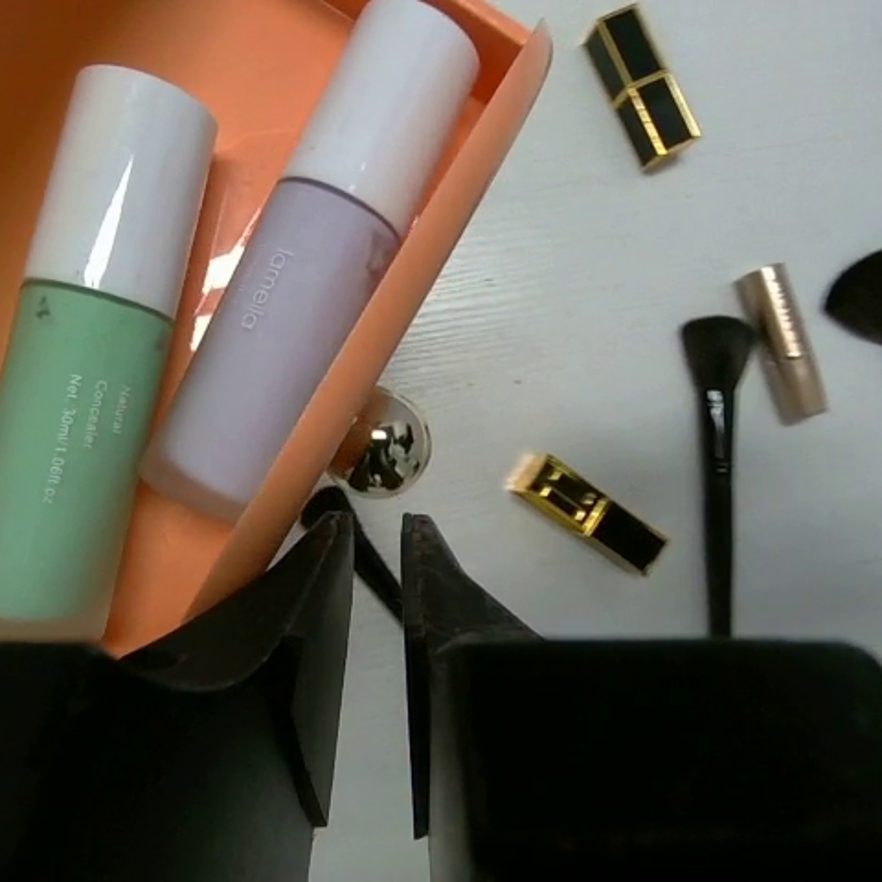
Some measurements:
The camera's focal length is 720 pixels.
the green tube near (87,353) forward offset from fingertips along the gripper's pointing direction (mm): 20
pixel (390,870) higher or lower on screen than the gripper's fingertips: lower
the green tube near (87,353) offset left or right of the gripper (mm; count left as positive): +56
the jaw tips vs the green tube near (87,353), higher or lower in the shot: lower
